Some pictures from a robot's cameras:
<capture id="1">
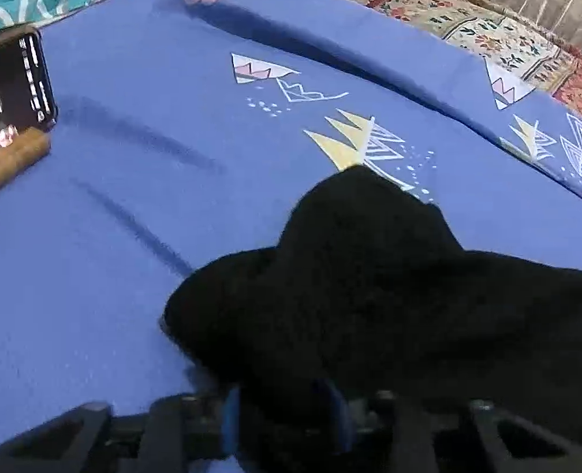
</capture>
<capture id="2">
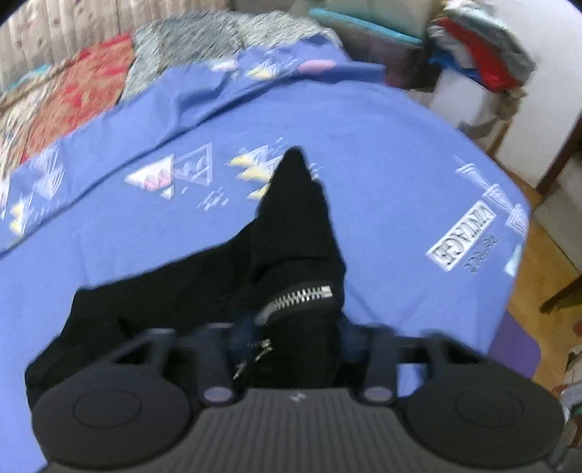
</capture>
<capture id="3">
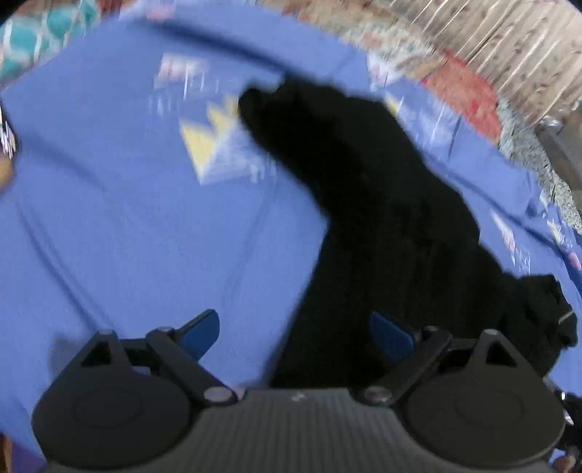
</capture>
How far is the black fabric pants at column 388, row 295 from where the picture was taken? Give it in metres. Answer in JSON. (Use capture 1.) {"estimate_m": 0.171}
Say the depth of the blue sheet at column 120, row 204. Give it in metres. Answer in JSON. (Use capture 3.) {"estimate_m": 0.166}
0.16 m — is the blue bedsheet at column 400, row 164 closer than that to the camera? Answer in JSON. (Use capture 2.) {"estimate": false}
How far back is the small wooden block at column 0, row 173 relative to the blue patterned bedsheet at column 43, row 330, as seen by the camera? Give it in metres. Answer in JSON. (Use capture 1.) {"estimate_m": 0.065}
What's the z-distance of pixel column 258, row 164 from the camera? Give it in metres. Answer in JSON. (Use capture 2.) {"estimate_m": 0.362}
